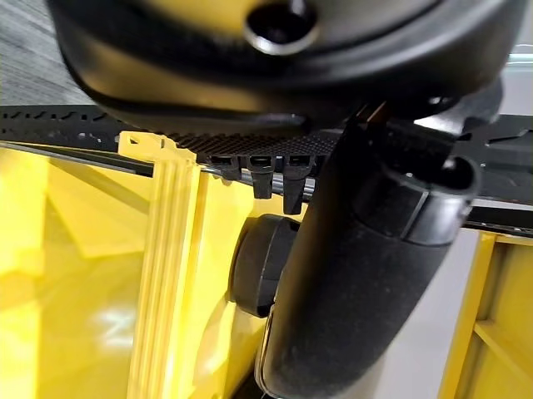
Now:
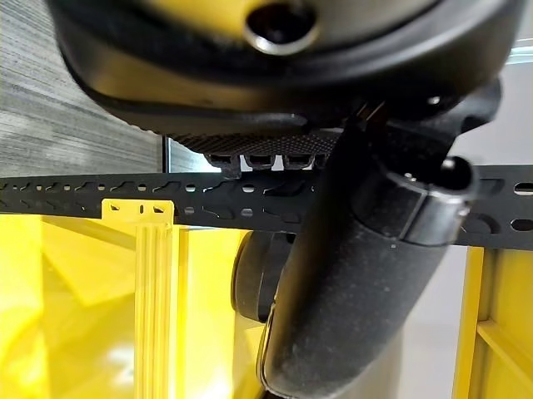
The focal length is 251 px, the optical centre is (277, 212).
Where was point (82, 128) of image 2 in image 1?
hidden
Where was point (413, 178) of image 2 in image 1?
on the gripper
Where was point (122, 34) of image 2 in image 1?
on the gripper
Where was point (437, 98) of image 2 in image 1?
on the gripper
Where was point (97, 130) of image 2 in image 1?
hidden
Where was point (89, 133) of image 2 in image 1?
hidden
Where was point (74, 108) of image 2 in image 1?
hidden
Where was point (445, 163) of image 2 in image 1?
on the gripper
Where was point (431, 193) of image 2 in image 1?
on the gripper
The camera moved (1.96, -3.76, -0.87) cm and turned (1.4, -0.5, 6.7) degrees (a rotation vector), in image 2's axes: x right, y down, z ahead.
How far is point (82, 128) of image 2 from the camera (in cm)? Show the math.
Match in image 1: hidden, so can't triangulate
Depth ≈ 70.6 cm
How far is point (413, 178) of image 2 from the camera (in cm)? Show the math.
Match in image 1: it moves with the camera, so can't triangulate
Depth ≈ 5.5 cm
